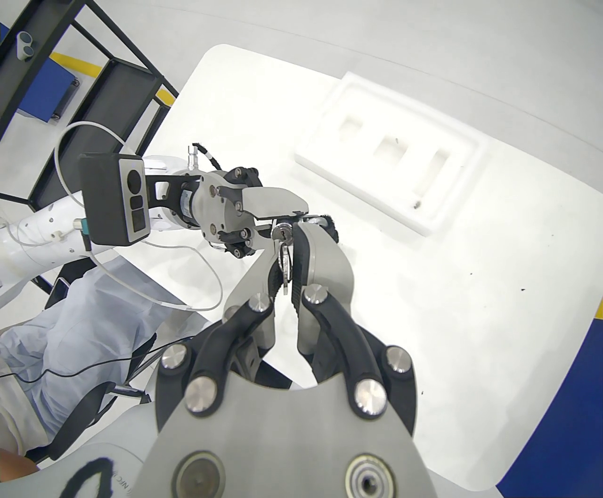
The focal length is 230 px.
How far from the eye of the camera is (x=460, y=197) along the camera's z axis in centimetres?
41.5

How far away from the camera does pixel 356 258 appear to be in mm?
437

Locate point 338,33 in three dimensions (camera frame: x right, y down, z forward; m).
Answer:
(0.256, -1.189, 1.234)

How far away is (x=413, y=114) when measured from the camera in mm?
418

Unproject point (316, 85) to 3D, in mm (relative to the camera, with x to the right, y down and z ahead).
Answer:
(49, -347, 496)

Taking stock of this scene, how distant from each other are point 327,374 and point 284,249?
2.52 inches

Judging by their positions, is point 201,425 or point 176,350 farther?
point 176,350

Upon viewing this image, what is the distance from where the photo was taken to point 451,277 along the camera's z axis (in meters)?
0.399

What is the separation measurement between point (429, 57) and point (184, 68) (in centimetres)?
148.0

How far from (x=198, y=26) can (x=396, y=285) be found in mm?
2063

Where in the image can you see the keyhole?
(282, 232)

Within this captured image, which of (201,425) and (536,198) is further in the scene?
(536,198)

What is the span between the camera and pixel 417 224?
39.3 cm

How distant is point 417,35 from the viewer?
1130mm

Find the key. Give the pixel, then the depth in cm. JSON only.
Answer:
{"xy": [284, 261], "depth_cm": 11.6}

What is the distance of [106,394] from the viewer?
0.549 m

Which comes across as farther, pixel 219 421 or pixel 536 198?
pixel 536 198

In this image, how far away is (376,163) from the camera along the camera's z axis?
1.384 ft

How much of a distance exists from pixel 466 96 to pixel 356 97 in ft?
3.347
